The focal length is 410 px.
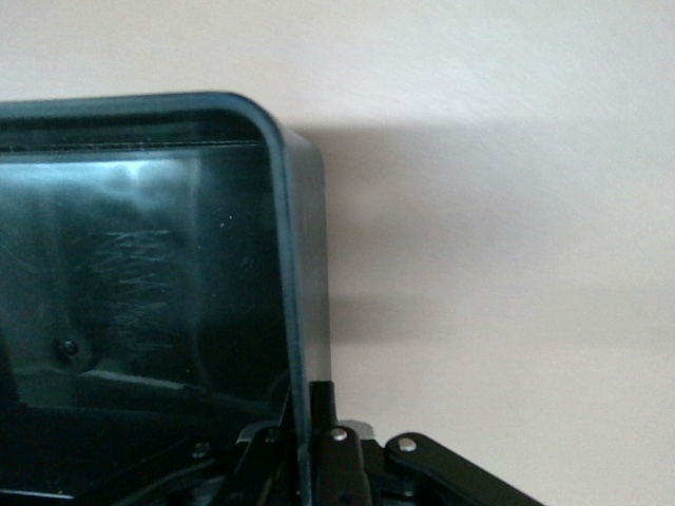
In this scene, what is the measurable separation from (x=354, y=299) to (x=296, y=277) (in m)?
0.131

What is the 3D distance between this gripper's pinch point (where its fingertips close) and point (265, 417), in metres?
0.085

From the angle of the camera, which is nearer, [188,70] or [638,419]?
[188,70]

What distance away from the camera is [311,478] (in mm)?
119

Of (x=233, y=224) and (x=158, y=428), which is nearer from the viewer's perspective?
(x=233, y=224)

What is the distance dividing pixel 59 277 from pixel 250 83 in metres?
0.153

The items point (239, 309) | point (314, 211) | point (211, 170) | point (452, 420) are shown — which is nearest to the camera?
point (314, 211)

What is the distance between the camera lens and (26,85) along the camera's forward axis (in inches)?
8.59

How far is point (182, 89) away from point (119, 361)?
0.159m

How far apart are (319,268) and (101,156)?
0.131 m

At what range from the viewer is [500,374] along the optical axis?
0.242 m

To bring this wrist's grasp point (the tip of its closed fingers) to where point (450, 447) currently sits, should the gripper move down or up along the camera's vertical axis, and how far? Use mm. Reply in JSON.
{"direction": "down", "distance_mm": 66}

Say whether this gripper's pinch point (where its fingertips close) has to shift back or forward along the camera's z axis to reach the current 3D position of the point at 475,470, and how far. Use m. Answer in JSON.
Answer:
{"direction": "back", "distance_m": 0.064}

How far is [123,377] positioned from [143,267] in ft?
0.230

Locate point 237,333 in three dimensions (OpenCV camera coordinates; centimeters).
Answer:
(-5.7, 4.4, 22.9)

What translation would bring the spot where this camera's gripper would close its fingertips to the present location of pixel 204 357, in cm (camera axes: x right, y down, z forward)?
(-6.7, -0.1, 6.9)

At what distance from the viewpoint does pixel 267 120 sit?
9.5 cm

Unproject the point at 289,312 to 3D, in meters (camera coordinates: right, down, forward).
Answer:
(-0.014, 0.016, 0.114)

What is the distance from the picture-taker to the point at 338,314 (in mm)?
243

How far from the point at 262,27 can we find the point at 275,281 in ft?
0.419

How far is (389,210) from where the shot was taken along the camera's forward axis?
0.222 meters

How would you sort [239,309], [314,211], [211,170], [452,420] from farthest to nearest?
[452,420] > [239,309] > [211,170] > [314,211]

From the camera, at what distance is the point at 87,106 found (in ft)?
0.319

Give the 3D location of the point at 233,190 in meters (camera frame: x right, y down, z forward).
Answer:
(-0.054, -0.033, 0.208)

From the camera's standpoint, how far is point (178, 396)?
0.237 meters

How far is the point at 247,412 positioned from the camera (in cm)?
23.6
